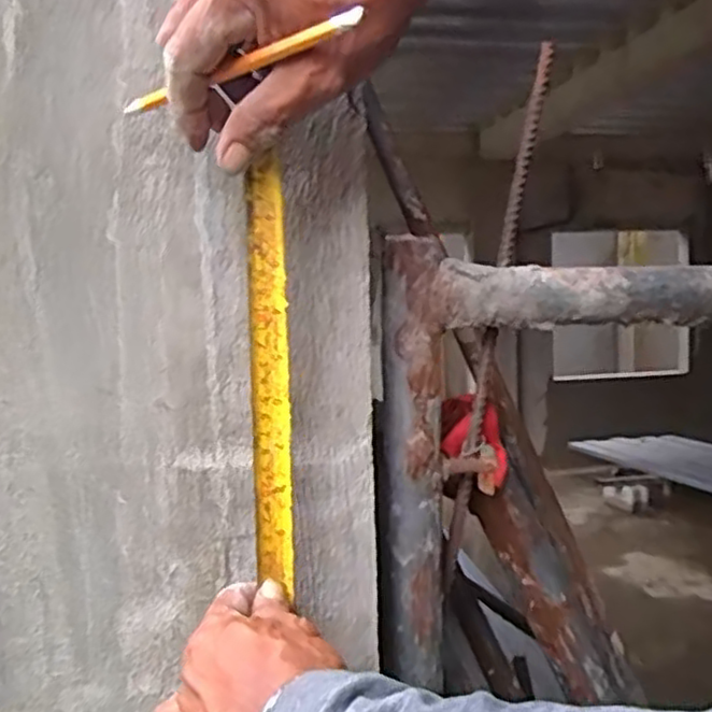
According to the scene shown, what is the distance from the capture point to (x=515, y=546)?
0.618 metres

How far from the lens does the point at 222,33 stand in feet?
1.122

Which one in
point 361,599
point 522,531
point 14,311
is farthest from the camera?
point 522,531

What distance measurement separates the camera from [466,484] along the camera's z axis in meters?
0.575

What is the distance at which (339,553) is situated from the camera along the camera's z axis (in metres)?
0.464

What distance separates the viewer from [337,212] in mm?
453

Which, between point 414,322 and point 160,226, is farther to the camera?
point 414,322

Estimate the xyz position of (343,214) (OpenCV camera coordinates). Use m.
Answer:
(-0.008, -0.087, 0.454)

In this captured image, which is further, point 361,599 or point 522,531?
point 522,531

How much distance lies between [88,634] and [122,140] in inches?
11.60

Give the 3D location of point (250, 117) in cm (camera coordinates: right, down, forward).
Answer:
(-5.2, -11.7, 36.3)

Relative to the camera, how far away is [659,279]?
55.1 centimetres

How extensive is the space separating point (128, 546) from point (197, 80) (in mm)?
268

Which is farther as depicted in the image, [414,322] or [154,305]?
[414,322]

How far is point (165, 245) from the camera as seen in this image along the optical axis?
43.3 centimetres

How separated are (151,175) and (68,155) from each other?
4.8cm

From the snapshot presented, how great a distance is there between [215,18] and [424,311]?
24.5 centimetres

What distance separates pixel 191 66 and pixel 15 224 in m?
0.148

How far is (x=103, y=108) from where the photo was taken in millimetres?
422

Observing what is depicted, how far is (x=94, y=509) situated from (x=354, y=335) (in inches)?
7.47

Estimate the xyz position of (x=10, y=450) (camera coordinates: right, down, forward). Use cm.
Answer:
(-20.1, 5.5, 41.7)

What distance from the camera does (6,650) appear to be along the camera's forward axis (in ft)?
1.380

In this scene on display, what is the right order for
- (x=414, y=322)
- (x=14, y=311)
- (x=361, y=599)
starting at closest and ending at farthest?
(x=14, y=311), (x=361, y=599), (x=414, y=322)
